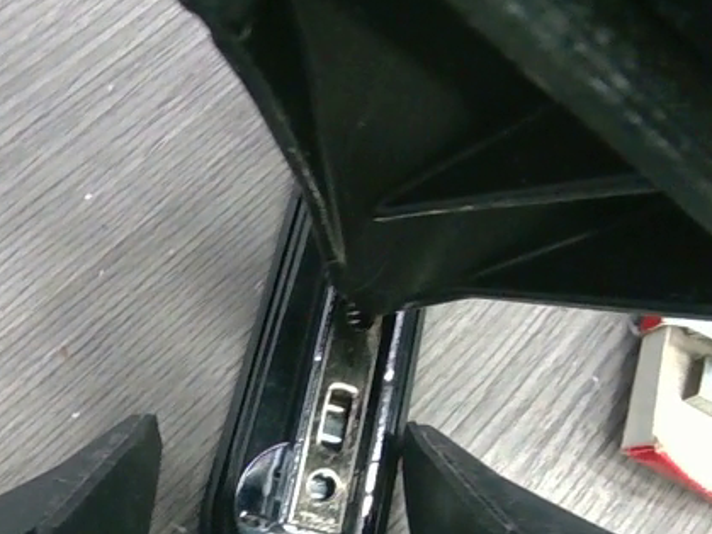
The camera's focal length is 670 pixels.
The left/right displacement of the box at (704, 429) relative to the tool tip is 10.8 centimeters right.
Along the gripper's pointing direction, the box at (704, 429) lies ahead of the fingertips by 1.1 centimeters.
